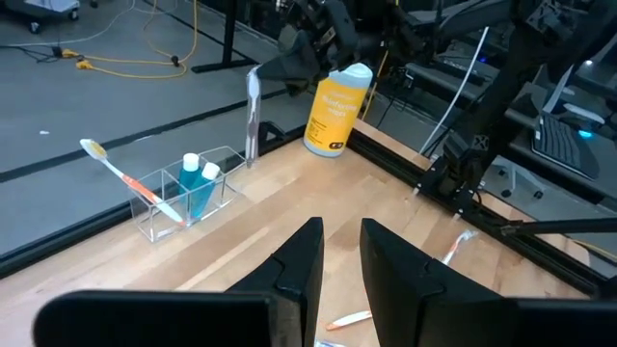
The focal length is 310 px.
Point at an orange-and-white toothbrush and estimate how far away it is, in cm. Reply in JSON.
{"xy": [91, 146], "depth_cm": 38.9}
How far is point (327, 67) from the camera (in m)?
0.410
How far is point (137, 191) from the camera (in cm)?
43.5
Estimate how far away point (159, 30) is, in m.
3.364
